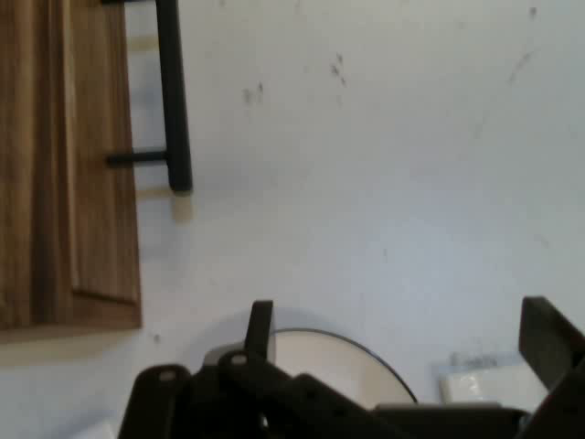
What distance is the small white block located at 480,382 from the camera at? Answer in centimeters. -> 40.0
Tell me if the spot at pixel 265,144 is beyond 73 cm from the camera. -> no
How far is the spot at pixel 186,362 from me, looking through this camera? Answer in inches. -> 16.3
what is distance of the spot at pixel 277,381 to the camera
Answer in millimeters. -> 118
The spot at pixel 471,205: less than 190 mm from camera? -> no
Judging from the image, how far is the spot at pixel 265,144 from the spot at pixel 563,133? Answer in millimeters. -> 234
